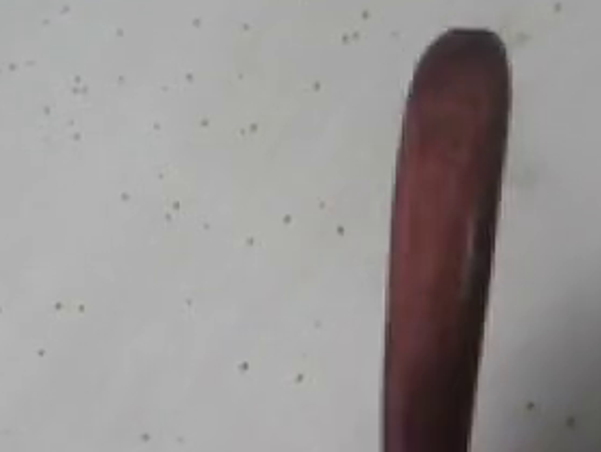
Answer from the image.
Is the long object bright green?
No, it's dark reddish-brown.

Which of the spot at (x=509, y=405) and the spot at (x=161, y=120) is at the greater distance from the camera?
spot at (x=161, y=120)

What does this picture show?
A long, smooth object with a rounded end, seen against a pale surface.

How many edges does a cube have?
A cube has twelve edges.

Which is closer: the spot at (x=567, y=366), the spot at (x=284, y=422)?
spot at (x=567, y=366)

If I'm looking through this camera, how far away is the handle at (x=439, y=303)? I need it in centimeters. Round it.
13

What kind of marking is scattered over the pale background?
Small dark specks

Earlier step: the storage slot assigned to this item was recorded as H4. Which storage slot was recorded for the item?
Slot H4

